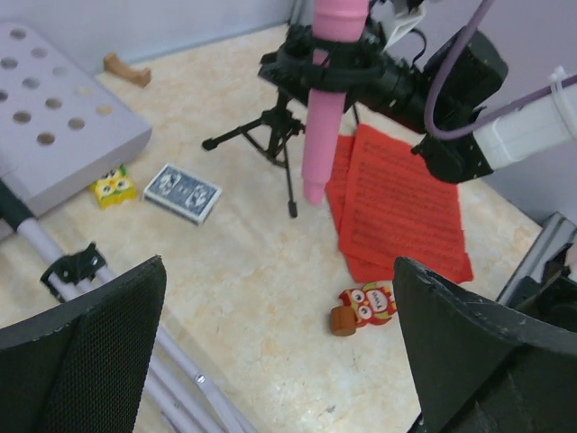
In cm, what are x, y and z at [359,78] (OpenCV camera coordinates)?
(6.3, -12.3, 34.7)

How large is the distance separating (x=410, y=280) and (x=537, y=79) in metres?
0.730

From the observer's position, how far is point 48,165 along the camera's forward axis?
45.0cm

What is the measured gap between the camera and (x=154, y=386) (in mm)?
336

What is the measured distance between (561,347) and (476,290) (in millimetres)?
590

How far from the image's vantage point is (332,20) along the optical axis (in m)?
0.314

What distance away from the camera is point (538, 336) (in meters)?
0.076

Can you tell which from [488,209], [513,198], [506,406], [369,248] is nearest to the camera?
[506,406]

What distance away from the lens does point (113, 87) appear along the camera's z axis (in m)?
0.641

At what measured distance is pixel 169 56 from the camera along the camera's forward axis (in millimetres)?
729

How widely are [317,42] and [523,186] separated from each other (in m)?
0.645

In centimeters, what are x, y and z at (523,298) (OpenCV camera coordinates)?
(35.7, 12.4, 59.6)

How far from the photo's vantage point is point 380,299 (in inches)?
20.47

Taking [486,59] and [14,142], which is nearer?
[486,59]

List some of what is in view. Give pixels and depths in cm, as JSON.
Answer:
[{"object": "small black mic tripod", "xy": [278, 134], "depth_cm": 49.0}]

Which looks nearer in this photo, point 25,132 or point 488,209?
point 25,132

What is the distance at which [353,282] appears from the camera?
545 millimetres

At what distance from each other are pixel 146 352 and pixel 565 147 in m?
0.813
